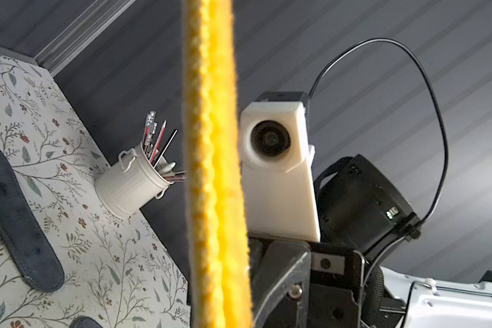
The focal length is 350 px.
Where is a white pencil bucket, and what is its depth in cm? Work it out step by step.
Location: (132, 182)
Edges: (104, 205), (151, 166)
Size in the image = √((151 − 104)² + (205 − 166)²) = 61 px
Actual size ≈ 11.2 cm
Distance from the camera = focal length × actual size / size in the image = 350 × 11.2 / 61 = 64.3 cm
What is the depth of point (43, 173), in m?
0.520
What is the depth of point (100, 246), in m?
0.539
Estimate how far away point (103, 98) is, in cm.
75.5
